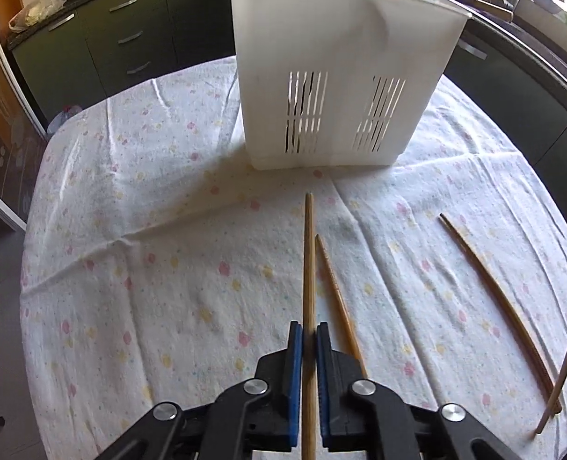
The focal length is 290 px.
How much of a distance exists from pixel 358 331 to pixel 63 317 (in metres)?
0.23

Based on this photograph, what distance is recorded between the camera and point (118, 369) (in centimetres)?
15.7

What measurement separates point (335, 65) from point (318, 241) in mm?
121

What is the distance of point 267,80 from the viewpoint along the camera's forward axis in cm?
16.1

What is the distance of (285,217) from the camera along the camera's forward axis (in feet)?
0.71

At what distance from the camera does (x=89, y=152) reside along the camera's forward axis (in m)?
0.26

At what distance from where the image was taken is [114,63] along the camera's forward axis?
1.23 metres

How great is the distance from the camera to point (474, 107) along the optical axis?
0.32m

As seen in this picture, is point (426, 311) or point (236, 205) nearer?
point (426, 311)

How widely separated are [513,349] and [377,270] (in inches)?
5.44

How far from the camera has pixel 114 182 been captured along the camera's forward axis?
0.23 m

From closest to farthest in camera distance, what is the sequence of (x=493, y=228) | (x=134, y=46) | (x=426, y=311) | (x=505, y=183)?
(x=426, y=311) → (x=493, y=228) → (x=505, y=183) → (x=134, y=46)

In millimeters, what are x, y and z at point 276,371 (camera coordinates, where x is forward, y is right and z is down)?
(87, -3, 46)

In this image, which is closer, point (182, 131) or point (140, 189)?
point (140, 189)

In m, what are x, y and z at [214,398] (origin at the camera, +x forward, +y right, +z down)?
(0.153, -0.045, 0.102)

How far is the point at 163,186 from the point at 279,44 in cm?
15.2

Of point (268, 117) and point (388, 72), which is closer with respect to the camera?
point (388, 72)

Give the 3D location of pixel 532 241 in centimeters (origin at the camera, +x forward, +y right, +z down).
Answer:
(21.1, 25.1, 0.4)

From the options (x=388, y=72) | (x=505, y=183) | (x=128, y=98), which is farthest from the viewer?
(x=128, y=98)

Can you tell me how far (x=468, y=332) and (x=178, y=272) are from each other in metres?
0.22

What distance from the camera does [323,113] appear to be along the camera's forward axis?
18.8 centimetres

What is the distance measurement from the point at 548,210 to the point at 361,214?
253 millimetres

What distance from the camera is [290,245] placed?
20.4 centimetres
